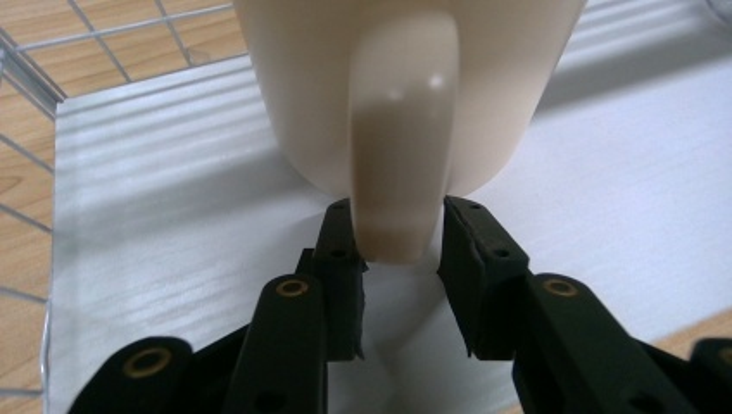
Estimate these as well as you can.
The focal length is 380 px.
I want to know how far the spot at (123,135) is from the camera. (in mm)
It's about 138 millimeters away.

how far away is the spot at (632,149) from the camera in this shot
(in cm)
Looks like 13.0 centimeters.

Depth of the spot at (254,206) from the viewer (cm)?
12.3 centimeters, roughly.

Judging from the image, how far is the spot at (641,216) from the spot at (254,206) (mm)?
I get 125 millimeters.

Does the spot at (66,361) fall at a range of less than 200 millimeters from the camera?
Yes.

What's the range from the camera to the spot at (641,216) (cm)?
Somewhere near 11.9 centimeters.

